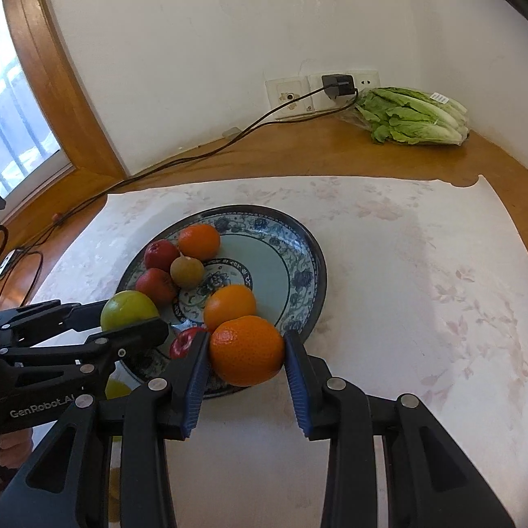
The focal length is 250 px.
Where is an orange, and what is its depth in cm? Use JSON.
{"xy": [247, 347], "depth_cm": 10.4}
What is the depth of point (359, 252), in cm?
18.8
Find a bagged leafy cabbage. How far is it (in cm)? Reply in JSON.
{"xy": [398, 114], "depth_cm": 27.8}
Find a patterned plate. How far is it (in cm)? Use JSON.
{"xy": [267, 252], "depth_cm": 20.6}
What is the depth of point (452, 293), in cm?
13.9
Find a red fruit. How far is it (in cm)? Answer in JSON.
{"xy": [154, 283], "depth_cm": 18.2}
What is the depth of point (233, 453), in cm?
12.0
